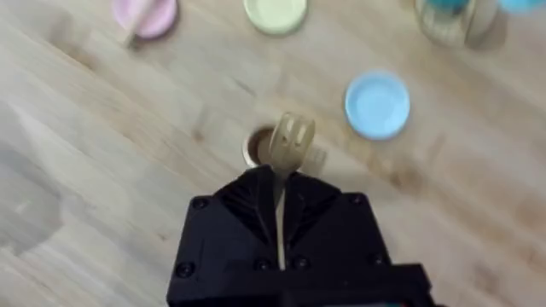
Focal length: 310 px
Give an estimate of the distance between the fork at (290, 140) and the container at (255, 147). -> I'd say 15.7 centimetres.
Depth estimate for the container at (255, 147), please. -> It's roughly 35.0 centimetres from the lens.
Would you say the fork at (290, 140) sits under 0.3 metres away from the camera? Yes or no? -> Yes.
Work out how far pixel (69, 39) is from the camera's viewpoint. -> It's 40.5 centimetres away.
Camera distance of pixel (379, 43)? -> 39.8 centimetres, roughly.
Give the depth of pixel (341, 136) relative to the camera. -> The camera is 39.2 centimetres from pixel (341, 136).
